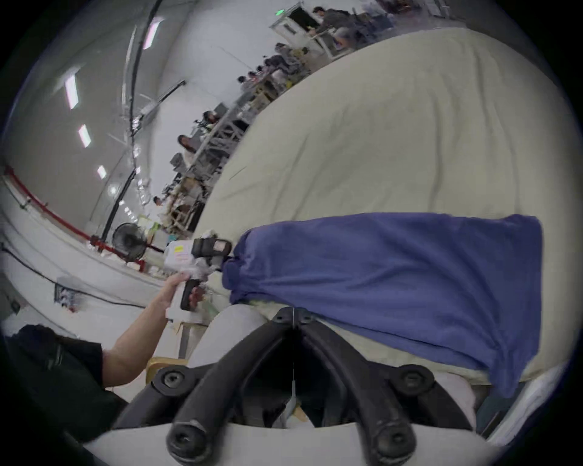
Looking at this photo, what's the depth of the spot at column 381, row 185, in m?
Approximately 0.246 m

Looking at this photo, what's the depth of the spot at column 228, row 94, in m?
Approximately 5.924 m

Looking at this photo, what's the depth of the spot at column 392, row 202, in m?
Approximately 0.224 m

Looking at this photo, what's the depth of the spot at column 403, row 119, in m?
Approximately 0.248 m

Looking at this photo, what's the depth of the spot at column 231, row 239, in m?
Approximately 0.562 m

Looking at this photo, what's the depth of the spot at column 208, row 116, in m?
Approximately 2.469 m

